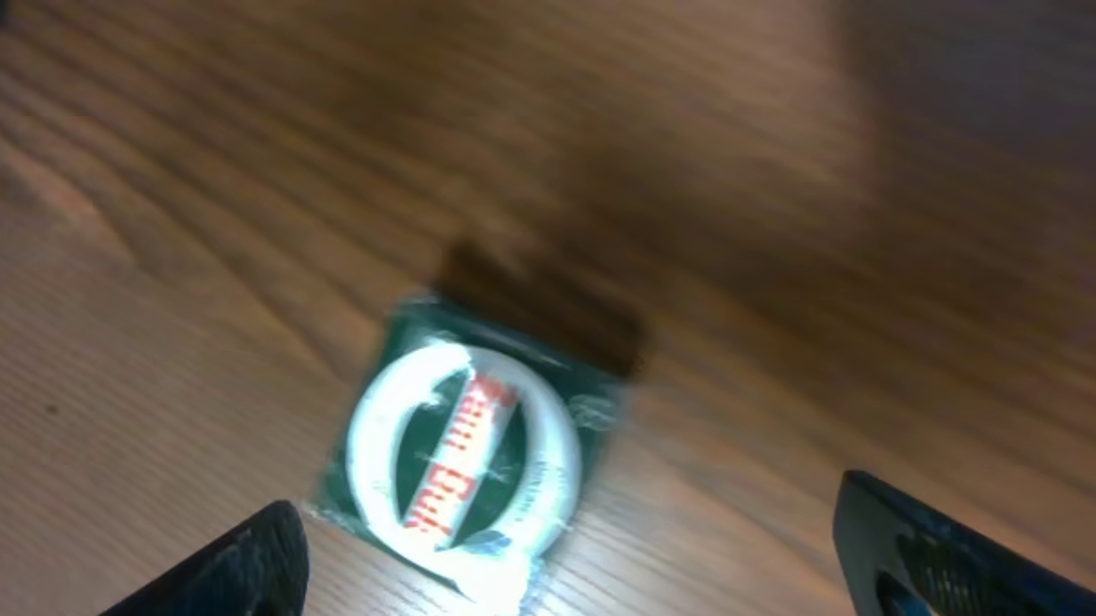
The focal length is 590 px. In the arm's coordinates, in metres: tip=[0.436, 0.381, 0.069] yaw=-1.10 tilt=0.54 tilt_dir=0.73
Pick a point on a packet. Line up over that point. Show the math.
Packet: at (488, 415)
Spot straight below the gripper: (582, 490)
Offset right in the image ≈ -0.023 m
Offset up in the image ≈ 0.017 m
Image right, in the arm's axes = (cos(yaw), sin(yaw)) = (cos(-1.10), sin(-1.10)) = (0.454, -0.891)
Image up, in the arm's axes = (-sin(yaw), cos(yaw)) = (0.891, 0.454)
Move = offset right × image right + offset up × image up = -0.023 × (0.454, -0.891) + 0.017 × (0.891, 0.454) = (0.005, 0.028) m
New position = tip + move = (0.436, 0.381) + (0.005, 0.028) = (0.441, 0.409) m
Distance to move = √(0.005² + 0.028²) = 0.028 m
Lined up before moving (within 0.02 m)? 0.028 ≥ 0.02, so no
